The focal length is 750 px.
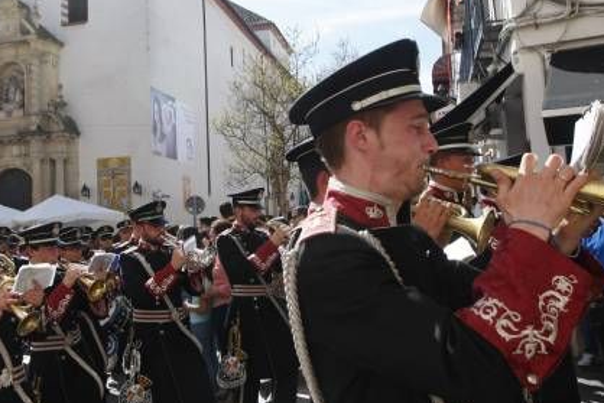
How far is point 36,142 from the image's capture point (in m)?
26.7

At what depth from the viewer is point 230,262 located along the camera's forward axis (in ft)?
23.4

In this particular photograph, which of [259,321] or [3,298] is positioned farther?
[259,321]

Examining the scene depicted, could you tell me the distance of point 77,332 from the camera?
18.9 feet

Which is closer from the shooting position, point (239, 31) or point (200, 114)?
point (200, 114)

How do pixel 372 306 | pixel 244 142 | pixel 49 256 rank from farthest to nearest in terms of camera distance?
1. pixel 244 142
2. pixel 49 256
3. pixel 372 306

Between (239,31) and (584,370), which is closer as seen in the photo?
(584,370)

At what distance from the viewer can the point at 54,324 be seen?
17.9 feet

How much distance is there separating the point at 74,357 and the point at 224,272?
6.35ft

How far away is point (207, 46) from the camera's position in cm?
3589

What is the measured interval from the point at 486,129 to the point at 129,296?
958 centimetres

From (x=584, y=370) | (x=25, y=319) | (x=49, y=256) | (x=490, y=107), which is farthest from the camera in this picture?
(x=490, y=107)

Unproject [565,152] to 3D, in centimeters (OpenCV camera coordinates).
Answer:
(376, -72, 1124)

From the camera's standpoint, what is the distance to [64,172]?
27.1 meters

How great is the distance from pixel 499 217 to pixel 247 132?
83.4ft

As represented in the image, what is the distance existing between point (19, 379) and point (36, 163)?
23871mm

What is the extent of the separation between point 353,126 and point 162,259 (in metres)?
4.61

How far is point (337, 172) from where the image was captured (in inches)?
89.8

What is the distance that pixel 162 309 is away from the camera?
6372 mm

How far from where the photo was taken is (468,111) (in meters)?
3.94

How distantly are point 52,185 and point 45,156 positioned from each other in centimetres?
111

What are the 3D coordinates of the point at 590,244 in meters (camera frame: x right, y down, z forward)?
(2.66, 0.39, 7.36)

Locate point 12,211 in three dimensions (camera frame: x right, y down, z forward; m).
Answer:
(-8.57, 0.31, 21.42)
